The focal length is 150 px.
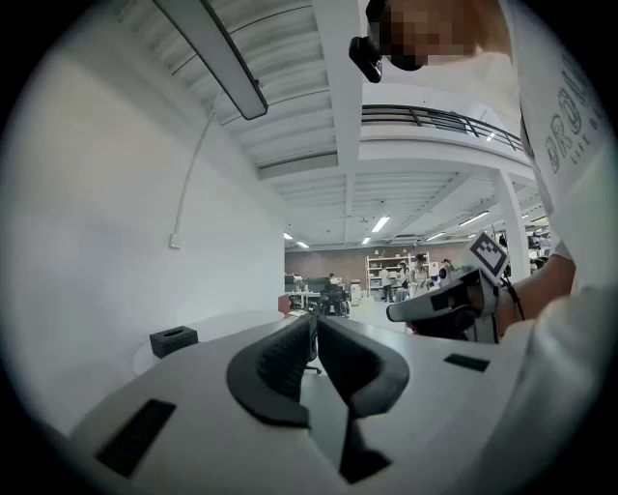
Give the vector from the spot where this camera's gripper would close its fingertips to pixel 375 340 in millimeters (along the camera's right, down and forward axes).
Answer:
(23, -8, -51)

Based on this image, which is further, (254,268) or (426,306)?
(254,268)

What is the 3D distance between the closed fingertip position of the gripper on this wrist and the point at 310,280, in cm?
423.0

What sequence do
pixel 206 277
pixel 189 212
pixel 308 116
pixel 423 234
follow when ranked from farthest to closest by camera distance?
1. pixel 423 234
2. pixel 308 116
3. pixel 206 277
4. pixel 189 212

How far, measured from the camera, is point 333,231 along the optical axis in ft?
14.374

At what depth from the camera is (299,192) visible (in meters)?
2.612

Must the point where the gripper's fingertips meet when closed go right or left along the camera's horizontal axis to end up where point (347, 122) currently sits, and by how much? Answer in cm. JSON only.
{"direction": "right", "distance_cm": 32.6}

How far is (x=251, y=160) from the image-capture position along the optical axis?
1.694 m

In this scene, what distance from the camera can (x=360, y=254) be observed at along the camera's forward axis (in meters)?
4.788

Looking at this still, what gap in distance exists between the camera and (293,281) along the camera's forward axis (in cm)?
417.8

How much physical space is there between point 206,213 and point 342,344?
1336mm

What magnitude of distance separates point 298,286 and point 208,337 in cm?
380.1

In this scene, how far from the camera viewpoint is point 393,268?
466.5 cm

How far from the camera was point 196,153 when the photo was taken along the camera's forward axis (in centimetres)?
88.5

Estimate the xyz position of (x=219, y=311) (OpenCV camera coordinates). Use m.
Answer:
(-0.778, 0.579, 1.088)

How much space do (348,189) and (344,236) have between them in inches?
104.77

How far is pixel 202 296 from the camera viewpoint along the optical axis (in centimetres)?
94.2

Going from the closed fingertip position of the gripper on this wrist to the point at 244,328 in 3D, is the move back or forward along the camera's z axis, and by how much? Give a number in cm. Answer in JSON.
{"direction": "forward", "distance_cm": 77.4}

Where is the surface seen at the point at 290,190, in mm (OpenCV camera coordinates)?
(-344, -987, 2530)

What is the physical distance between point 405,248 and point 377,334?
18.608 ft

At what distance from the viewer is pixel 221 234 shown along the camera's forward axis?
1213 millimetres

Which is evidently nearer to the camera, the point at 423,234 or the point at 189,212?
the point at 189,212

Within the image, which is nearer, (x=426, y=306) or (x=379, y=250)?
(x=426, y=306)

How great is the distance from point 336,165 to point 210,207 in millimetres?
1446

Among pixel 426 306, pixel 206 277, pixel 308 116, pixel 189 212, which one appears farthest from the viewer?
pixel 308 116

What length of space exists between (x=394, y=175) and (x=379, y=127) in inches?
35.38

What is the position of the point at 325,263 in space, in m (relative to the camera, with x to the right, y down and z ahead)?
(0.566, 0.612, 4.880)
